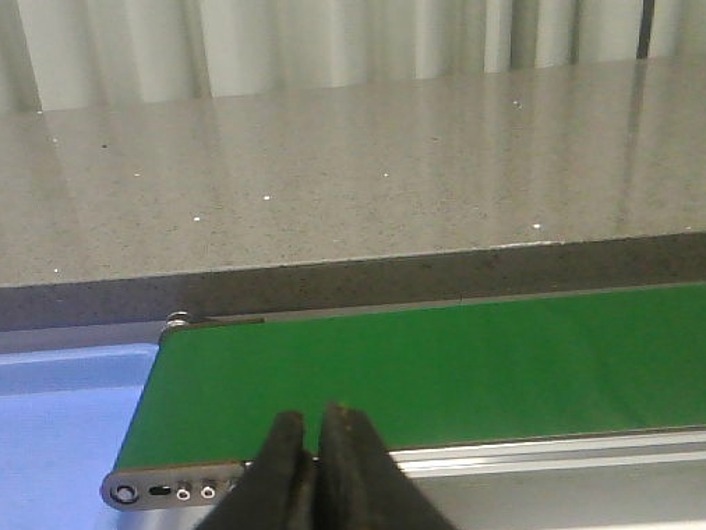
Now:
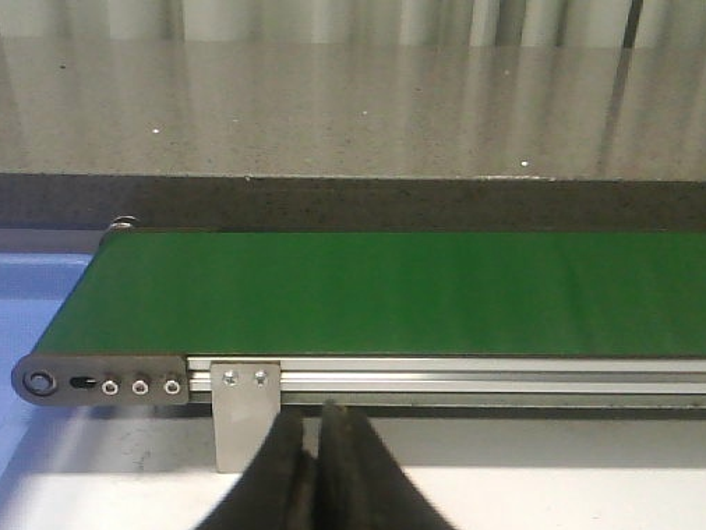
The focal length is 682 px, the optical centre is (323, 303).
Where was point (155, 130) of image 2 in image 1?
[196, 218]
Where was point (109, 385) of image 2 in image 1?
[182, 493]
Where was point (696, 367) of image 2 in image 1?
[698, 439]
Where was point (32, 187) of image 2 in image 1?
[95, 292]
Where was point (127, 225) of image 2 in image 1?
[181, 322]
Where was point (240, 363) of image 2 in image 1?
hidden
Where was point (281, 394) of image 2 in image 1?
hidden
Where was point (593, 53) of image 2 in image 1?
[607, 70]
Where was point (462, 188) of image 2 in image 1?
[480, 258]
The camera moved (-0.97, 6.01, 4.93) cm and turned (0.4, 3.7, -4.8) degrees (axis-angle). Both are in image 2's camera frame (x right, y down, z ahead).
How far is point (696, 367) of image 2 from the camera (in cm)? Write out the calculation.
Match in image 1: (698, 439)
Lens distortion: small
Without the rotation = (698, 439) rotated by (-0.4, -3.7, 4.8) degrees = (631, 468)
Parallax in y = 468 - 367 = 101 px
Pixels from centre = 468 - 303 = 165 px
Depth = (focal length * move down - pixels from centre * move ahead) / parallax = (682 * 6.01 - 165 * 4.93) / 101 = (4098.82 - 813.45) / 101 = 3285.37 / 101 = 32.5 cm
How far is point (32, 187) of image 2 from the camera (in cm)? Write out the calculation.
Match in image 1: (95, 292)
Lens distortion: small
Without the rotation = (95, 292) rotated by (-0.4, -3.7, 4.8) degrees = (47, 275)
Parallax in y = 275 - 187 = 88 px
Pixels from centre = 275 - 303 = -28 px
Depth = (focal length * move down - pixels from centre * move ahead) / parallax = (682 * 6.01 - (-28) * 4.93) / 88 = (4098.82 - (-138.04)) / 88 = 4236.86 / 88 = 48.1 cm
